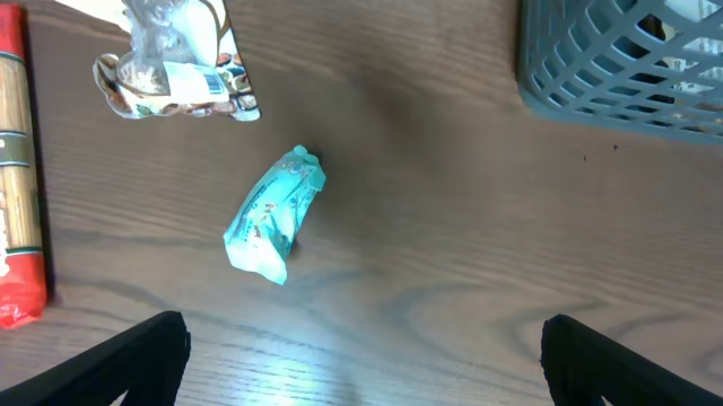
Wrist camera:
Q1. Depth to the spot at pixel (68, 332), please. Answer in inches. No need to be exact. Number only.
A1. 12

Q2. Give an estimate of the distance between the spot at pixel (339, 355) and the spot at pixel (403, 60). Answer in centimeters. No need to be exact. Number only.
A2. 30

